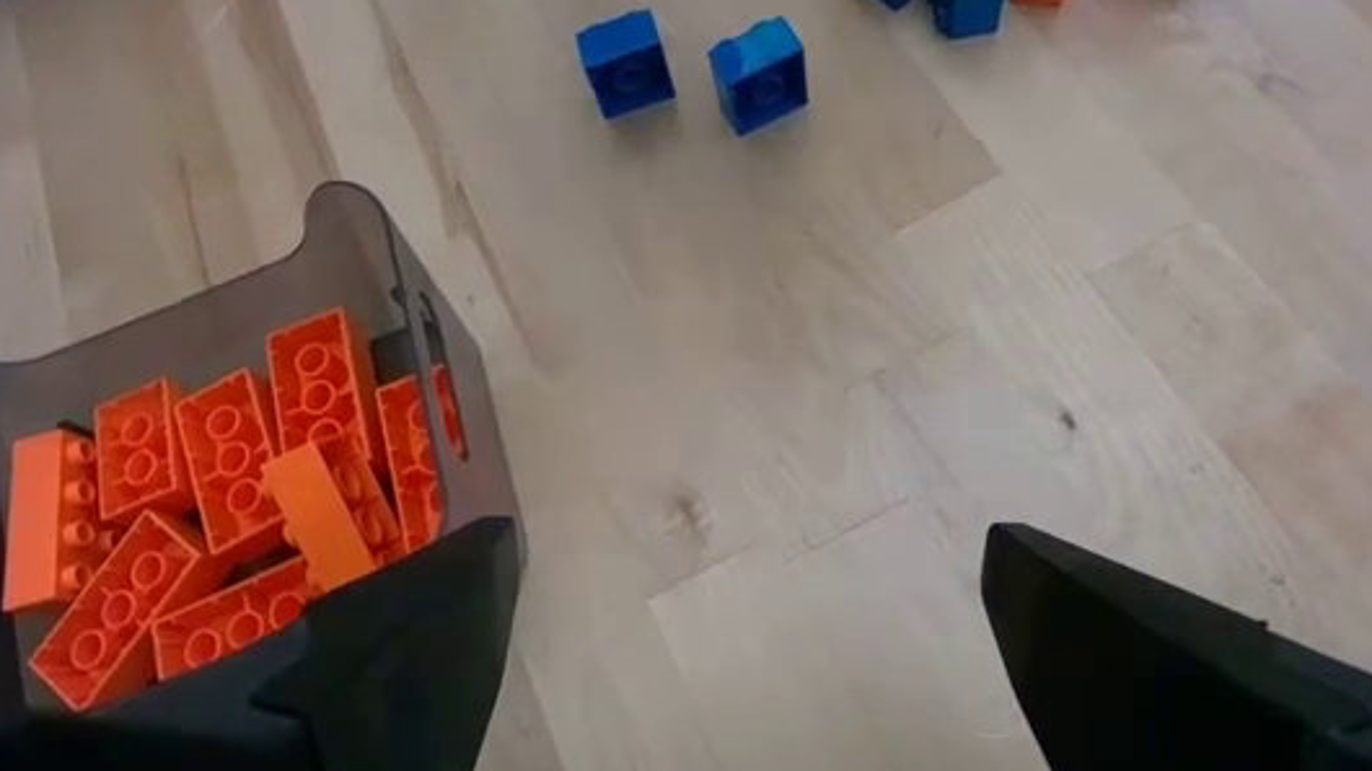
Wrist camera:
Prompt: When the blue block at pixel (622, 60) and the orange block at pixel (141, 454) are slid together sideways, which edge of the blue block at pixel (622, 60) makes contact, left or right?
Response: Left

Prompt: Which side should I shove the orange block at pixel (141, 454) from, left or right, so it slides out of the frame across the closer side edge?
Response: Right

